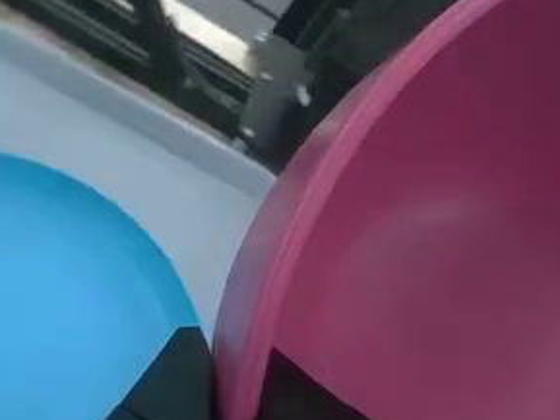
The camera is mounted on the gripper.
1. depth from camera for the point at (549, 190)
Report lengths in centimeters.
~15.5 centimeters.
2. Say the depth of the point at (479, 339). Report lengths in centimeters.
~15.4 centimeters.
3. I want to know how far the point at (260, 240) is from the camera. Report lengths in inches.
~3.6 inches.
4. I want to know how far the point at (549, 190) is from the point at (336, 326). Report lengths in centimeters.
~5.9 centimeters.
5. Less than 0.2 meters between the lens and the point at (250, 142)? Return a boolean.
False
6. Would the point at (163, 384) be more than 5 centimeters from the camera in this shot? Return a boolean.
True
